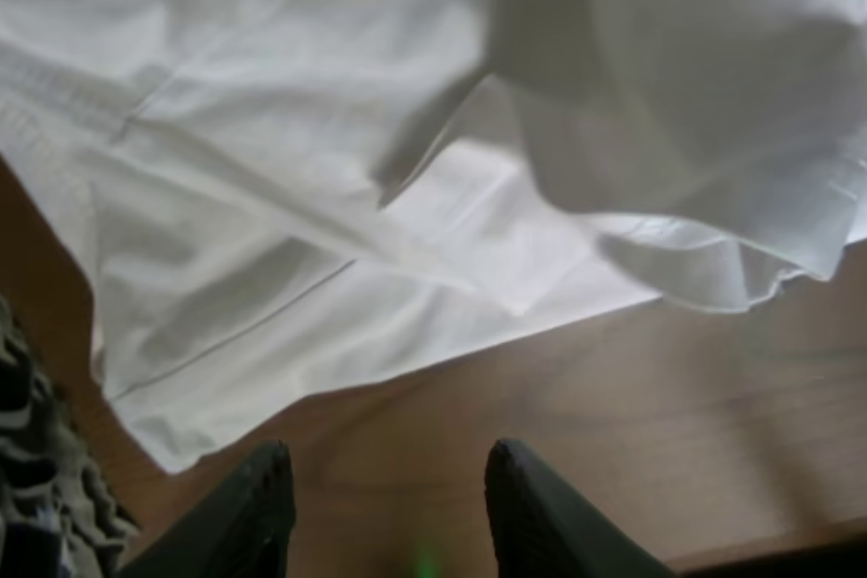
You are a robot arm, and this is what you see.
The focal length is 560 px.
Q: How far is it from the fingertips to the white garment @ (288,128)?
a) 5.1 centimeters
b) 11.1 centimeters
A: b
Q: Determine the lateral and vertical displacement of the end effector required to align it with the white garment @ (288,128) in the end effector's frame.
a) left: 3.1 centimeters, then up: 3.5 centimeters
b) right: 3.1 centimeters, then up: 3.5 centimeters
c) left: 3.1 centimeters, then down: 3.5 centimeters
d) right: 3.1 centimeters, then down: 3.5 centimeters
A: a
